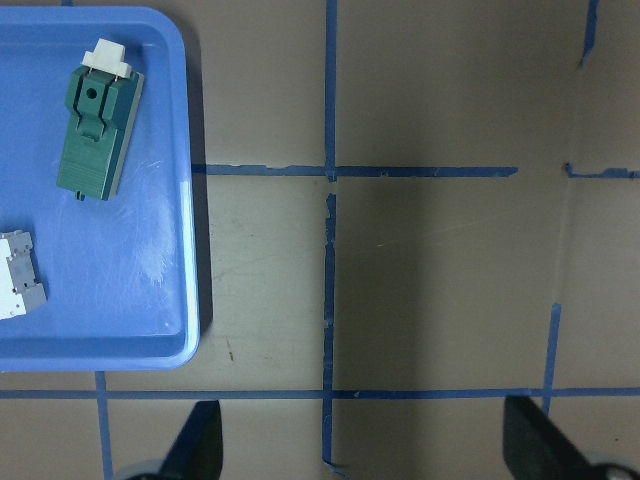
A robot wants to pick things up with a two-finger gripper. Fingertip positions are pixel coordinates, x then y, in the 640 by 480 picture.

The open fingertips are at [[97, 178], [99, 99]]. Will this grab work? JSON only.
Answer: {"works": false, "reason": "too_narrow"}

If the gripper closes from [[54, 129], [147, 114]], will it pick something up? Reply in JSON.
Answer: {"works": true}

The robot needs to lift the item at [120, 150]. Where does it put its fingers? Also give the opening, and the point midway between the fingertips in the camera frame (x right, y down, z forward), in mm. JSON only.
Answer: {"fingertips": [[64, 112], [137, 136]], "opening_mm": 67, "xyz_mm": [-201, -106, 421]}

